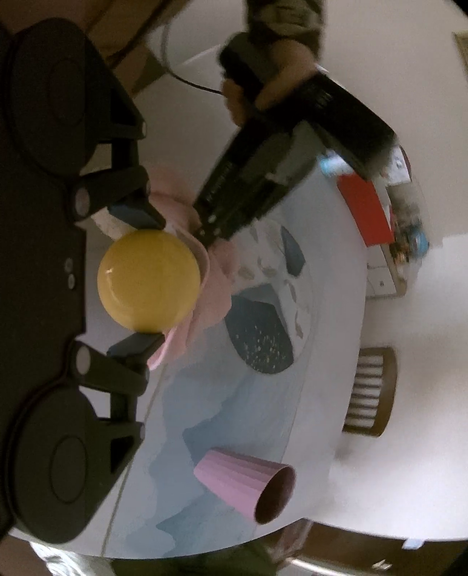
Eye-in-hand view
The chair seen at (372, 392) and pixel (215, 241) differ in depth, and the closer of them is pixel (215, 241).
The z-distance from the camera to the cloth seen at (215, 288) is 24 centimetres.
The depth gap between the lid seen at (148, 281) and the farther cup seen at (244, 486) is 10 centimetres.
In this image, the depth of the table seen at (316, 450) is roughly 49 centimetres.
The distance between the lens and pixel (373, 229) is 79 centimetres.
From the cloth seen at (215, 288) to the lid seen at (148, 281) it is 12 centimetres.
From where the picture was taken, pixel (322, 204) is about 62 centimetres away.
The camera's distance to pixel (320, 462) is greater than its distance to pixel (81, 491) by 47 centimetres.
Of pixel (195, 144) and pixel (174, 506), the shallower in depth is pixel (174, 506).
